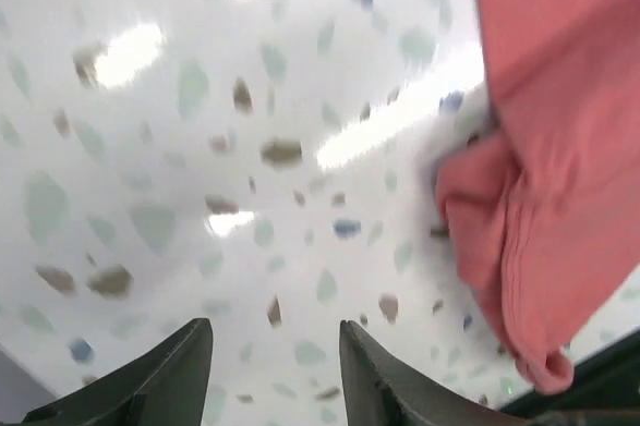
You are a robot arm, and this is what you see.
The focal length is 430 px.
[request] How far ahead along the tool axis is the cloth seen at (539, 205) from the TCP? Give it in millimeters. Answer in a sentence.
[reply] Ignoring sideways offset, the cloth seen at (539, 205) is ahead of the fingertips along the tool axis by 71 mm.
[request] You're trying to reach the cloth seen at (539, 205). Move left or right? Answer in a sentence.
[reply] The cloth seen at (539, 205) lies to the gripper's right.
